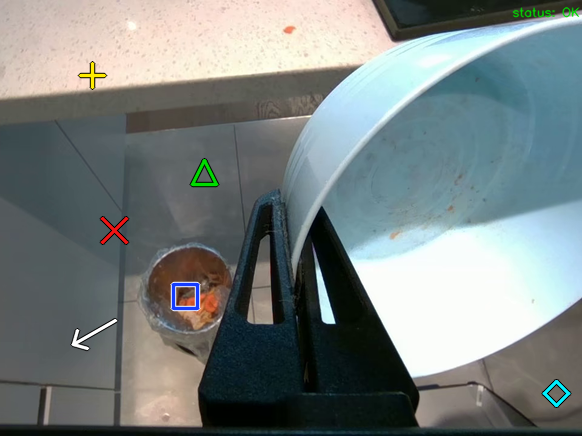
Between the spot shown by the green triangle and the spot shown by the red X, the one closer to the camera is the spot shown by the red X.
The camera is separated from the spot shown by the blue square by 1083 mm.
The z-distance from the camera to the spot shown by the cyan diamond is 1096 mm.
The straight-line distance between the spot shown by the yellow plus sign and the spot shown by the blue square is 797 mm.
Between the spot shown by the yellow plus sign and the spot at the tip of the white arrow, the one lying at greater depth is the spot at the tip of the white arrow.
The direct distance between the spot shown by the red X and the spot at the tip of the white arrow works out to 369 mm.
